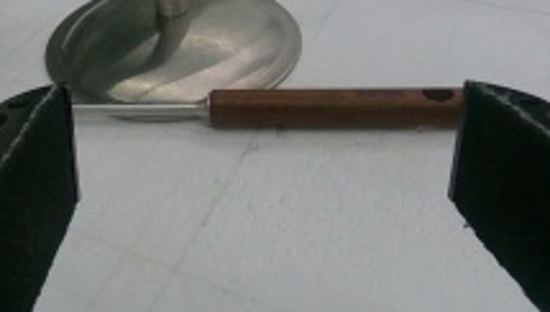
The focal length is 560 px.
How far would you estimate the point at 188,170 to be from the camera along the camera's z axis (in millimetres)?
243

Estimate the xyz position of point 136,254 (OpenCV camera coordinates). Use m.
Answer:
(-0.052, 0.037, 0.209)

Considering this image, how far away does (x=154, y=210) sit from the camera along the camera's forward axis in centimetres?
22.5

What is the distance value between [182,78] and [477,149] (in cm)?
20.2

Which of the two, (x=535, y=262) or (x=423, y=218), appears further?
(x=423, y=218)

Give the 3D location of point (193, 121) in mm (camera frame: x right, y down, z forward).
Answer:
(-40, -17, 267)

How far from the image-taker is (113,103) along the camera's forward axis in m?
0.269

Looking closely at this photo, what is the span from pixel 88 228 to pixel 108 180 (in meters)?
0.027

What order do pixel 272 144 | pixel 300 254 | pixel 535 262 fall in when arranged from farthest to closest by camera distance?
pixel 272 144 > pixel 300 254 > pixel 535 262

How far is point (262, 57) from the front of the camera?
297 mm

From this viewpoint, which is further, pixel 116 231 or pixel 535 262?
pixel 116 231

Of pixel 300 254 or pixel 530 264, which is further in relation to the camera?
pixel 300 254

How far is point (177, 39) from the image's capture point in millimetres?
299

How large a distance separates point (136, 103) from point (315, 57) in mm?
103

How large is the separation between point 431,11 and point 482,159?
27.2 cm

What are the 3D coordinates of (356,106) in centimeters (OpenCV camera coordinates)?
(3.6, -2.3, 25.7)

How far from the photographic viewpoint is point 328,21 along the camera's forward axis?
13.32 inches

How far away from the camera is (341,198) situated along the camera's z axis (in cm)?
23.5

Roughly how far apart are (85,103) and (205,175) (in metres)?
0.079

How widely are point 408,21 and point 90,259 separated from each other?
0.765 ft

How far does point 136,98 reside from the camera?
0.272 meters

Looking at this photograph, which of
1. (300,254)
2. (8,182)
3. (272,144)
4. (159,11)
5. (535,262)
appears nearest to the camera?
(8,182)

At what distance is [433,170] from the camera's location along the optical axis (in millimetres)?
250
